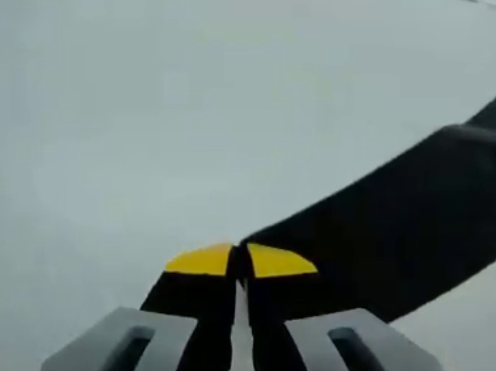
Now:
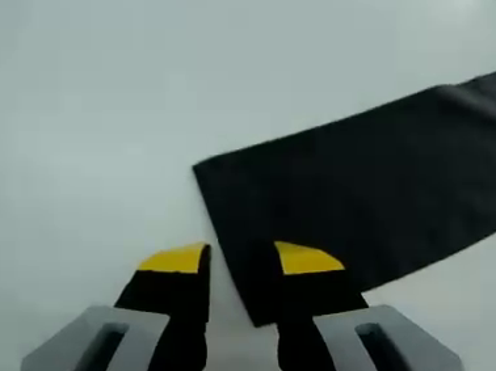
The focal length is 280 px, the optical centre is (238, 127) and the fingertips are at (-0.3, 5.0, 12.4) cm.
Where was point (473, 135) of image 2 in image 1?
[482, 169]
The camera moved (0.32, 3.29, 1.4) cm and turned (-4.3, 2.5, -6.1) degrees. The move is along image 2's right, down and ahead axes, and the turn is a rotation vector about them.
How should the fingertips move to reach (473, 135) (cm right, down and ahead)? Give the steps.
Match in image 1: (482, 169)
Lens distortion: too large to triangulate
Depth by eye ≈ 15.1 cm
Right of the camera ≈ 17.2 cm
Down from the camera ≈ 0.6 cm
From the fingertips = (right, down, depth) − fingertips = (17.2, 0.6, 15.1) − (-0.3, 5.0, 12.4) = (17.5, -4.4, 2.7) cm
Would closing now pinch that exact spot? no
